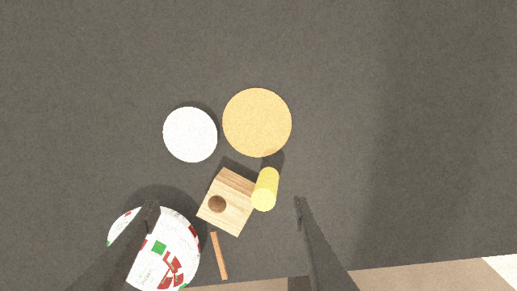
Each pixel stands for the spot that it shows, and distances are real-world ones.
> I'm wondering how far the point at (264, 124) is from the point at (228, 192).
113 mm
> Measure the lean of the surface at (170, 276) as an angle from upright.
30°
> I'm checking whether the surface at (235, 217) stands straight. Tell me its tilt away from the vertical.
90°
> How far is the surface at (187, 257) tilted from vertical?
45°
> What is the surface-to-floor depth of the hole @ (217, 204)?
36 mm
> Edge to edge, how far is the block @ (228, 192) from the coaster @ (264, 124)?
35 mm
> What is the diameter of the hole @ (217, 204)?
28 mm
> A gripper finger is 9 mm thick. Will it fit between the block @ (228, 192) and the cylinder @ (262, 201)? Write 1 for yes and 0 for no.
0
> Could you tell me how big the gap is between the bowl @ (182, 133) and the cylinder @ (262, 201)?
78 mm
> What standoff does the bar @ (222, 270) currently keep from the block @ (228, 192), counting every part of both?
41 mm
